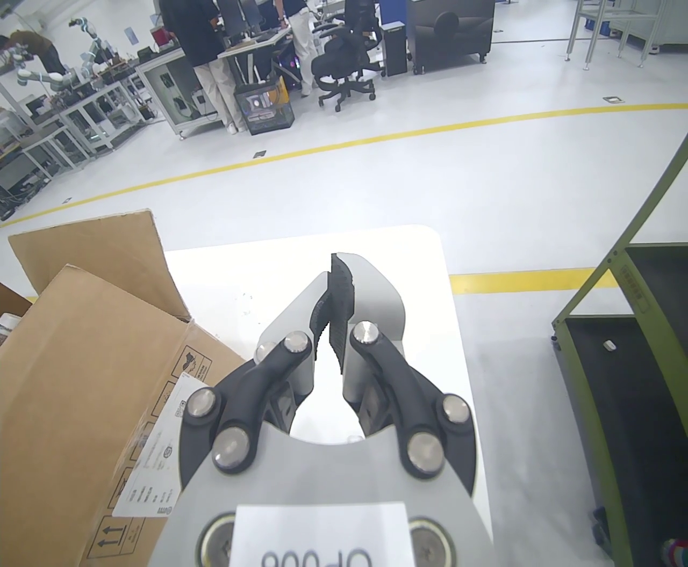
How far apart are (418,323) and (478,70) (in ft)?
11.052

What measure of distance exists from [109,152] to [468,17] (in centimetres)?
498.4

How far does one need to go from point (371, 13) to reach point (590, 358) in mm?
3252

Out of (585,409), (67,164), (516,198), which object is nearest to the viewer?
(585,409)

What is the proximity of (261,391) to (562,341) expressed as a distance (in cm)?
100.9

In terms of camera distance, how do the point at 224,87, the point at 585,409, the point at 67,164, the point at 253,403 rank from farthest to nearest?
the point at 67,164 > the point at 224,87 > the point at 585,409 > the point at 253,403

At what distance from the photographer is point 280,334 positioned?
0.090 m

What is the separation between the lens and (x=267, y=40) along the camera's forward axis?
2401mm

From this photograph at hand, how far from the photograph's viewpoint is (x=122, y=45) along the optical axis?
3893 mm

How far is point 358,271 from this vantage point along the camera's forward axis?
11.0 centimetres

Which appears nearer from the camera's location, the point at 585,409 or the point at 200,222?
the point at 585,409

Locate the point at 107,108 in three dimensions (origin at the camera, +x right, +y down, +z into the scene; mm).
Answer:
(-3453, -2524, 3725)

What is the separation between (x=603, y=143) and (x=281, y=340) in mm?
2327

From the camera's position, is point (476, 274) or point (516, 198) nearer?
point (476, 274)

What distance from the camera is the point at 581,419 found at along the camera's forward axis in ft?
2.292

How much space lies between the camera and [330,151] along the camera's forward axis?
2.149 meters

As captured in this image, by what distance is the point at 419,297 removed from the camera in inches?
16.15

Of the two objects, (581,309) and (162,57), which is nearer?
(581,309)

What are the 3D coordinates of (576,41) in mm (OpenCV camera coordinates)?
(2808, -2651, 2530)

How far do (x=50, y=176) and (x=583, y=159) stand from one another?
629.6cm

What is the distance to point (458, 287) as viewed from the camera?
1.083 metres

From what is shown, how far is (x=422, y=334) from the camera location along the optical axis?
0.372 meters

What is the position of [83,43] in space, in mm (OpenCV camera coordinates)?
(-3931, -3630, 3591)
